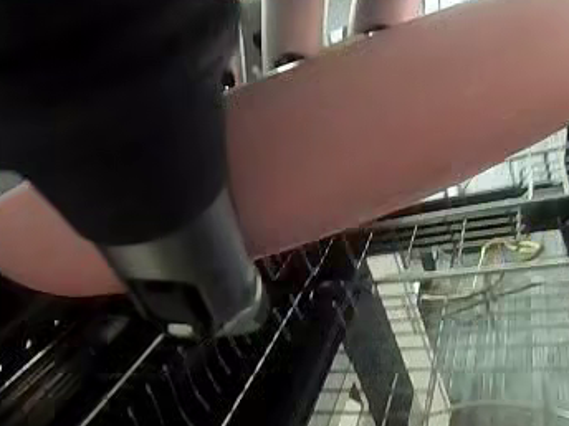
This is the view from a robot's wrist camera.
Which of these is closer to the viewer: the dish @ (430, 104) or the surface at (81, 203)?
The surface at (81, 203) is closer to the camera.

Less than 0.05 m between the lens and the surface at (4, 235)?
no

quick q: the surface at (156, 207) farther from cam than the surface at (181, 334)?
no

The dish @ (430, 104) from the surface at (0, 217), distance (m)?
About 0.095 m.

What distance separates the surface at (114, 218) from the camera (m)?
Around 0.068 m.

